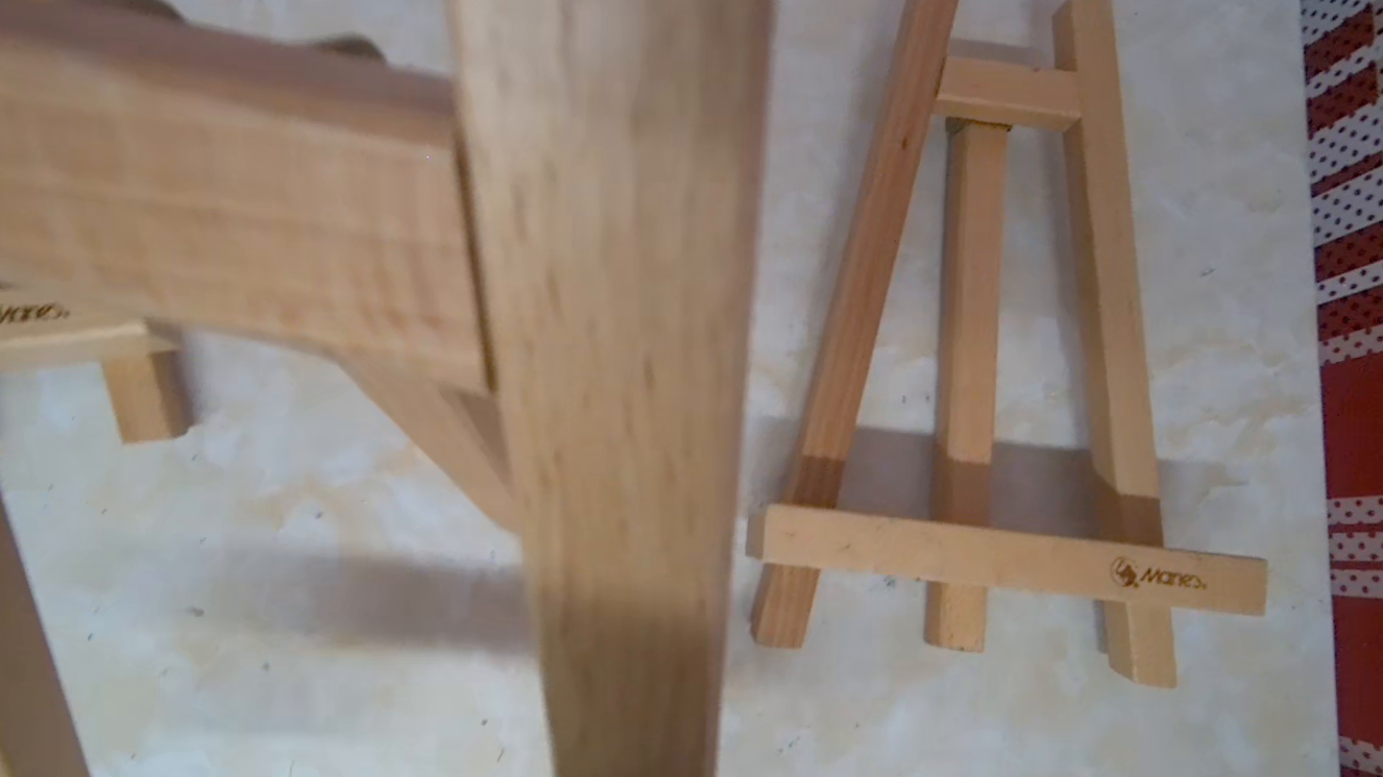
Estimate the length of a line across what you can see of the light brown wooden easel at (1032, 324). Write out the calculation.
True size ≈ 23.9 cm
Endpoints: (1005, 587), (1067, 1)
Size in pixels = √((1067 - 1005)² + (587 - 1)²) = 589 px
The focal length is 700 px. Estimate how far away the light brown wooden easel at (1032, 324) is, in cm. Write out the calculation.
Depth = focal length × true size / size in pixels = 700 × 23.9 / 589 = 28.4 cm
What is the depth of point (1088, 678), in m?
0.302
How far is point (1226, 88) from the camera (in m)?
0.338
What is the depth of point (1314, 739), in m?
0.305
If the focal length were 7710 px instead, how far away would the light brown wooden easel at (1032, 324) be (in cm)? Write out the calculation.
Depth = focal length × true size / size in pixels = 7710 × 23.9 / 589 = 312.9 cm
